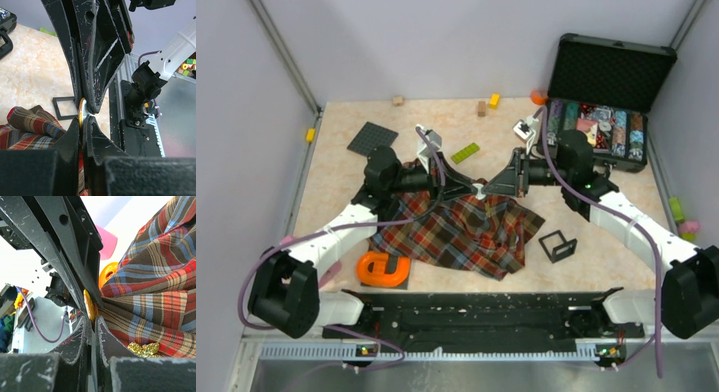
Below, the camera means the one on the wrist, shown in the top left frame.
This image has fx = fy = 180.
Depth estimate for the gold-edged brooch at (81,111), please. Give it in millimeters. Answer in JSON. -> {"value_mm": 143}
